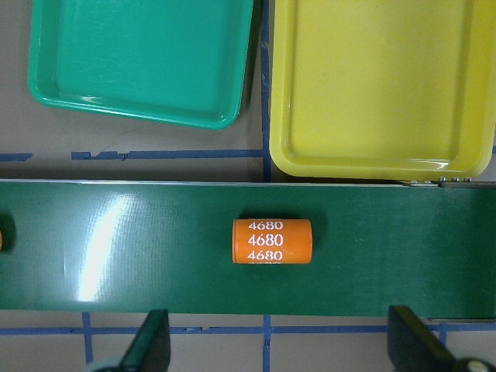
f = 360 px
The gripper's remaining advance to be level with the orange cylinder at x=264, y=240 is 20.5 centimeters.
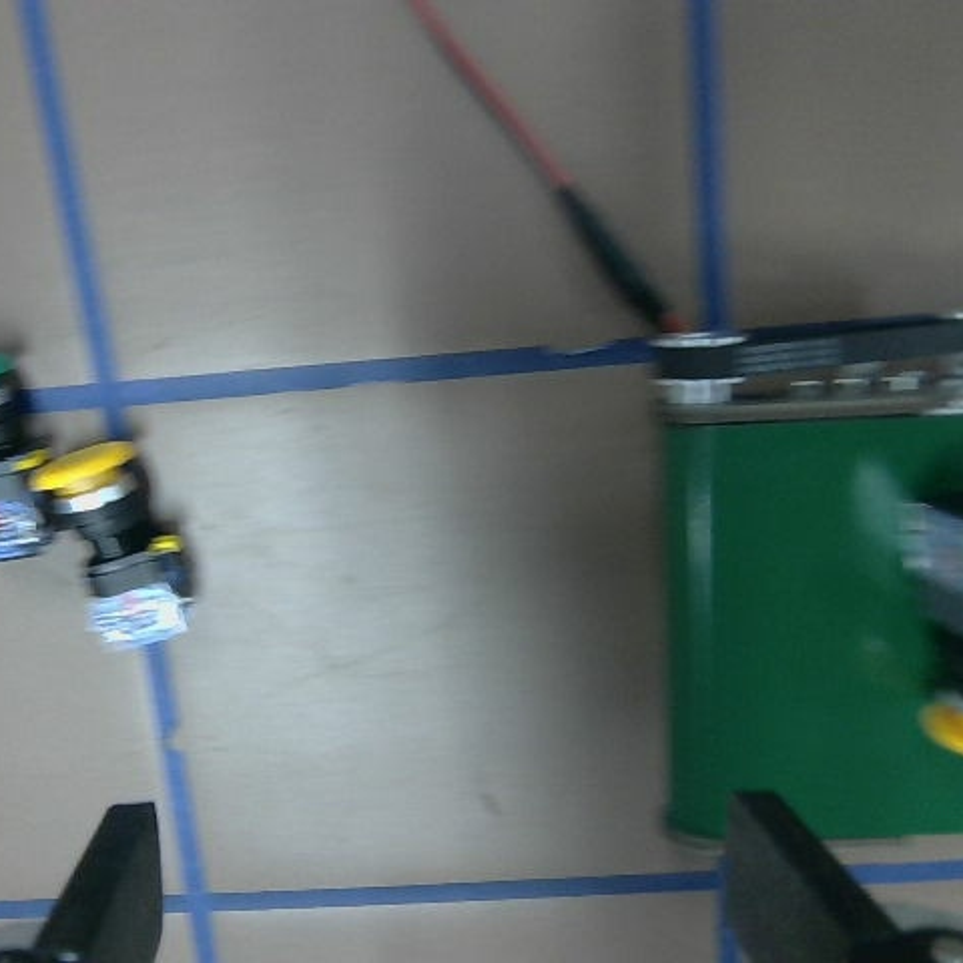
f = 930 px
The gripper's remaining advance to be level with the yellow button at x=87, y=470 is 19.3 centimeters.
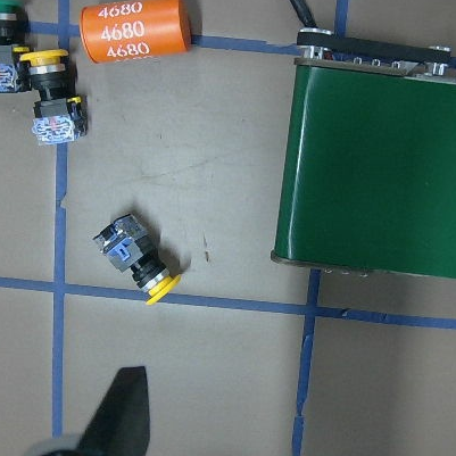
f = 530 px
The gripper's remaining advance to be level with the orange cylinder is 27.2 centimeters.
